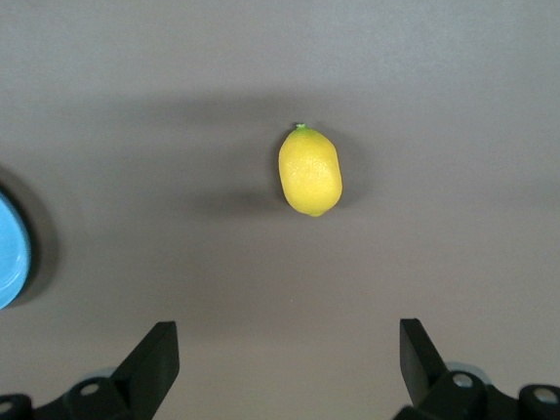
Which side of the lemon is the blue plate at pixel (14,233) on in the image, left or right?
left
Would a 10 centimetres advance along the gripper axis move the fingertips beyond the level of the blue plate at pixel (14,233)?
no
